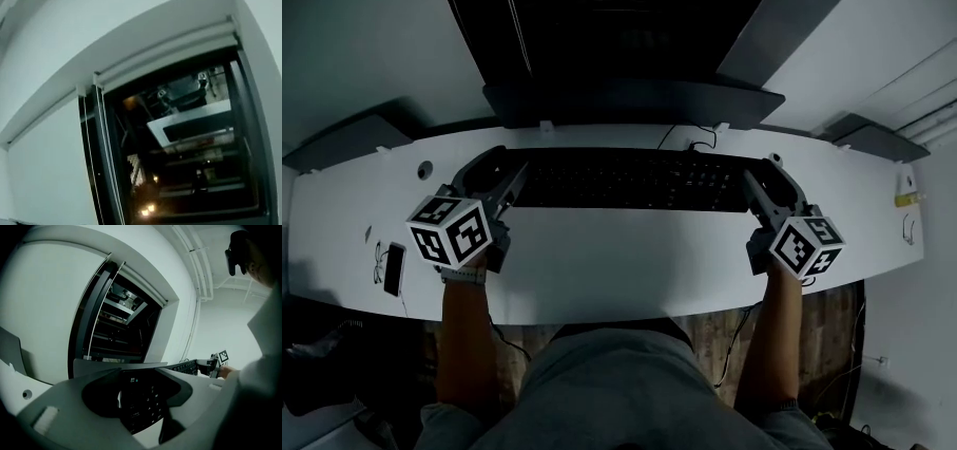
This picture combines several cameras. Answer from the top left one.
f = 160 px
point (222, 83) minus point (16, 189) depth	-51 cm
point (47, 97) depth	99 cm
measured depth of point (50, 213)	88 cm
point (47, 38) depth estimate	99 cm
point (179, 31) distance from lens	70 cm
